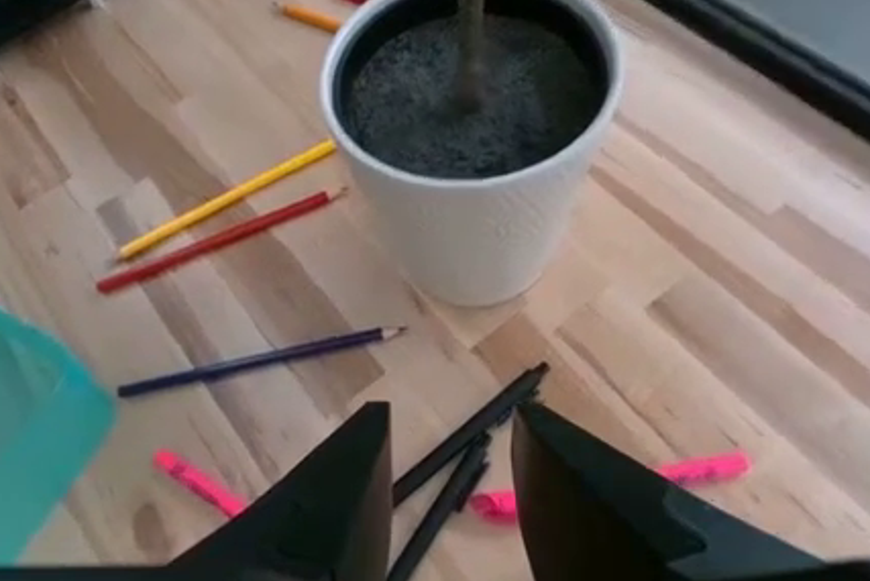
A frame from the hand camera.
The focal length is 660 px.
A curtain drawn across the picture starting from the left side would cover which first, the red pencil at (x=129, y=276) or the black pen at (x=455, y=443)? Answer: The red pencil.
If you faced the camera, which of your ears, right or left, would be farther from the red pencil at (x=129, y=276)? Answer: Left.
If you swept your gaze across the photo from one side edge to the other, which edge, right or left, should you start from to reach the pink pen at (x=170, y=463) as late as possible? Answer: Right.
